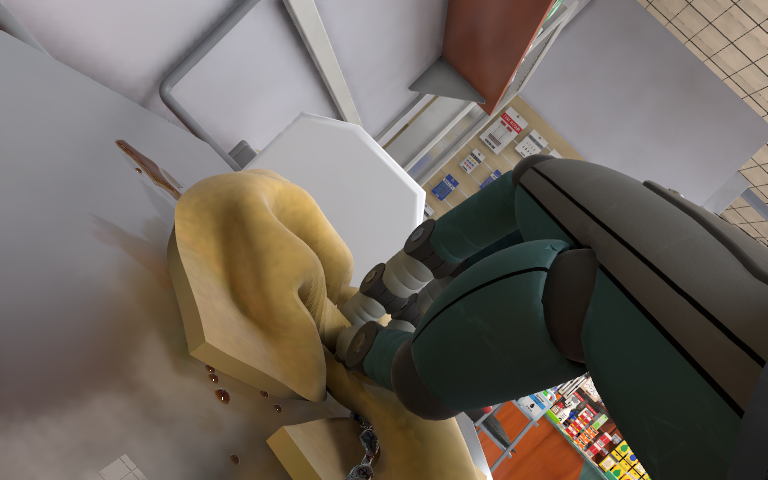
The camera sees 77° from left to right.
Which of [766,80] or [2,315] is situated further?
[766,80]

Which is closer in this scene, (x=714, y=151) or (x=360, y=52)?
(x=360, y=52)

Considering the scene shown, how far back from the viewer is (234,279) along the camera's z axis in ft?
0.455

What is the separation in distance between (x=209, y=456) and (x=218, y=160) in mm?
273

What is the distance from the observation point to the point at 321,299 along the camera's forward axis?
141 millimetres

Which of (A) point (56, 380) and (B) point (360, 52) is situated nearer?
(A) point (56, 380)

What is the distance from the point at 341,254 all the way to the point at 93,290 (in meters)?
0.081

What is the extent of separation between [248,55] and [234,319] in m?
0.635

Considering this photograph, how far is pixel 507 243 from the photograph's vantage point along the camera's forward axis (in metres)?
0.138

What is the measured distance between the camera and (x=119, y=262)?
0.111 meters

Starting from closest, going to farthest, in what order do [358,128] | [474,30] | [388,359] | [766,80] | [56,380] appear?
1. [56,380]
2. [388,359]
3. [358,128]
4. [474,30]
5. [766,80]

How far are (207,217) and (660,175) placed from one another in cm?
319.4

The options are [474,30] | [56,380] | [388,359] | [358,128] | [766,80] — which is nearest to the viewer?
[56,380]

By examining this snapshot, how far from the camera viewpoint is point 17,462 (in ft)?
0.183

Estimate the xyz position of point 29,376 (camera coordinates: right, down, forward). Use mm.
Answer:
(-49, 19, 66)

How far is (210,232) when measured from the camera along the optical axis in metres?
0.142

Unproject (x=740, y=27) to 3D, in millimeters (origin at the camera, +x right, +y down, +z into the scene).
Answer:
(3678, -2192, 4948)

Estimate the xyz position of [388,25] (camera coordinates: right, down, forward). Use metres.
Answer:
(0.009, -0.428, 0.956)

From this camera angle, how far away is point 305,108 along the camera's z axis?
96.6 cm

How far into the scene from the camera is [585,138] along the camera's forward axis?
2.865 meters

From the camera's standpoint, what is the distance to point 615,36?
2875 mm

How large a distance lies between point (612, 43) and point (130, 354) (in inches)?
131.80

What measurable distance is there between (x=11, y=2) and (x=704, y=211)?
0.495 metres
